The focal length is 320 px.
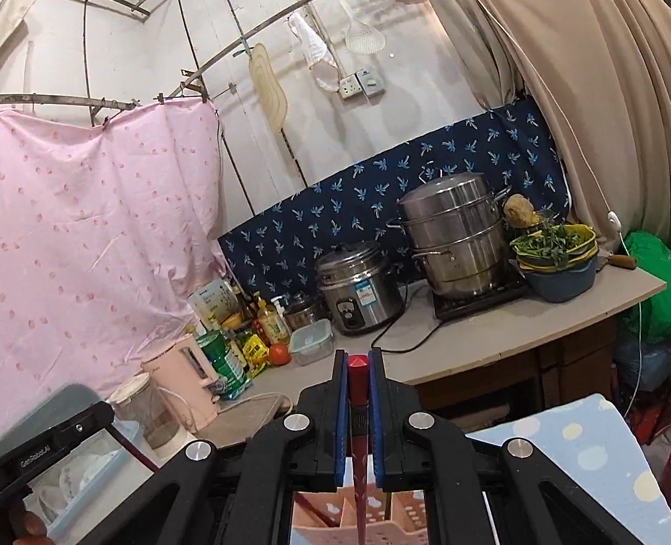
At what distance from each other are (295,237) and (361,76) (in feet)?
2.392

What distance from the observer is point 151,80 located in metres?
1.229

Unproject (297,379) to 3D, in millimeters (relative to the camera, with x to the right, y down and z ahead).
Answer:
(-116, 317, 910)

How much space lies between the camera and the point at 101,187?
855 mm

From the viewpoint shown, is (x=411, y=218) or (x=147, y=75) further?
(x=147, y=75)

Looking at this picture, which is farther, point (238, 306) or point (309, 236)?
point (238, 306)

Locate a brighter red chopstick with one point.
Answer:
[358, 398]

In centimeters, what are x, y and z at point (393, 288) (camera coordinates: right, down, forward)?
(19.2, 5.3, 103.3)

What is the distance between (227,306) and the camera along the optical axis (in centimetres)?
132.4

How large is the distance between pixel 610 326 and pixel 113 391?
140.0 centimetres

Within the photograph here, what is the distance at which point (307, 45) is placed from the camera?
0.922m

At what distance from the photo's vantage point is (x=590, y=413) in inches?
14.03

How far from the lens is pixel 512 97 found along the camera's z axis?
3.049 feet

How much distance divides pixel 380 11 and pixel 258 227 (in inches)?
44.14

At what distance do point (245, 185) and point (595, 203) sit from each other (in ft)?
4.742

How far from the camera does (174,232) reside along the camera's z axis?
1127 mm

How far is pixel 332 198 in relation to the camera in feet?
3.942
